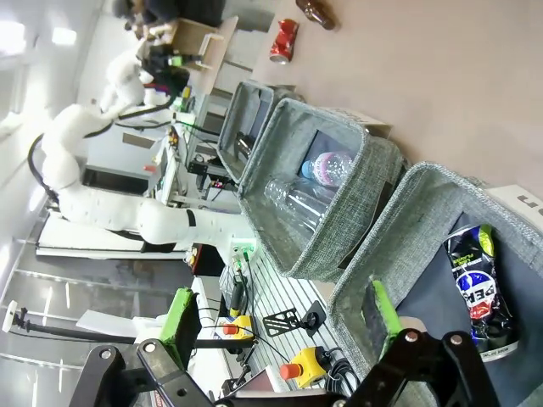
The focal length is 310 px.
Depth reading at point (469, 154)? In m, please. Round it. Just the number. Answer: 0.31
Depth comparison between point (226, 69) and point (393, 185): which is farther? Answer: point (226, 69)
Can you tell how far point (393, 252) is from the camera? In m, please. Round it. Just the number. Answer: 0.36
Find the depth of point (433, 102). In m, please. Round it. Just the number. Answer: 0.36
